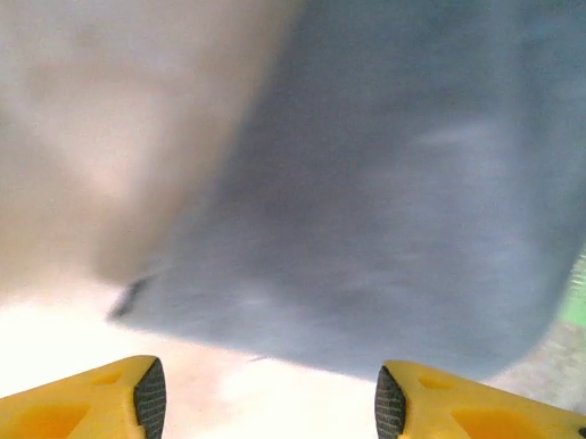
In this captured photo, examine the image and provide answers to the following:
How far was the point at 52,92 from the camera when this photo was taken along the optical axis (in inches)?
3.45

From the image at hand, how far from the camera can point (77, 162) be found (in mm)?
96

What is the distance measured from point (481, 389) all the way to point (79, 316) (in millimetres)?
92

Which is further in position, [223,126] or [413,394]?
[223,126]

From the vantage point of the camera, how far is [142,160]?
0.345 feet

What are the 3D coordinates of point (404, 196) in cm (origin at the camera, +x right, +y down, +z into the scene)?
(4.1, -0.9, 16.6)

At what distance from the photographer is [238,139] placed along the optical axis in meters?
0.116

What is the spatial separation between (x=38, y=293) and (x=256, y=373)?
86 millimetres

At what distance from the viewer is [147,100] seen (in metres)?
0.100

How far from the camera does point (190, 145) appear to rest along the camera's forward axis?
11.2 cm

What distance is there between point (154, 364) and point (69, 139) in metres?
0.051

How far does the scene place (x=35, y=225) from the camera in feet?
0.311

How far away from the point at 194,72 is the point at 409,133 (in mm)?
79

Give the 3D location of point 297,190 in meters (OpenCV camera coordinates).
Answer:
(0.001, -0.009, 0.133)

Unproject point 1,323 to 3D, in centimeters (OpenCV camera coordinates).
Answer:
(-6.6, 2.4, 9.8)

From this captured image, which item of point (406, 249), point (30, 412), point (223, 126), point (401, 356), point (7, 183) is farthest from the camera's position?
point (401, 356)

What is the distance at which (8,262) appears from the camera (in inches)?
3.69

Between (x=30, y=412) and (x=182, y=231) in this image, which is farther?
(x=182, y=231)

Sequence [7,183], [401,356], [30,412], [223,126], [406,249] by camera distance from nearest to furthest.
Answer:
[30,412] → [7,183] → [223,126] → [406,249] → [401,356]

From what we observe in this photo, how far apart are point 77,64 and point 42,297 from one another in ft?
0.177

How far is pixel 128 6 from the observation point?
91mm

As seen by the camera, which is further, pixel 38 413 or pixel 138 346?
pixel 138 346

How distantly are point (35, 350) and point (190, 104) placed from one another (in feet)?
0.234
